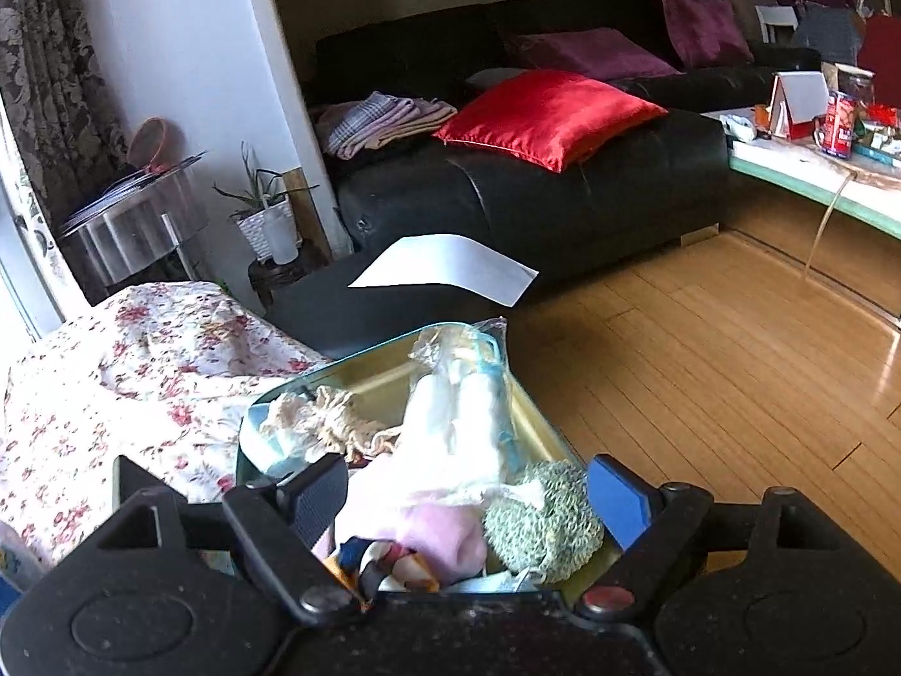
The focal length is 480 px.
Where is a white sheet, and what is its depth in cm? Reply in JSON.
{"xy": [445, 270], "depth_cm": 70.0}
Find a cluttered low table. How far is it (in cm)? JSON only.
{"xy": [846, 189], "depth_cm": 73.4}
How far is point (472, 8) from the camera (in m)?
1.865
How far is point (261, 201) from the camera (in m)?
1.017
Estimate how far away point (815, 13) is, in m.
1.946
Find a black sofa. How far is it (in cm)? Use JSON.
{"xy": [523, 196], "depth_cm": 91.5}
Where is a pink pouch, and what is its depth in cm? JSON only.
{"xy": [433, 532], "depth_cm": 20.8}
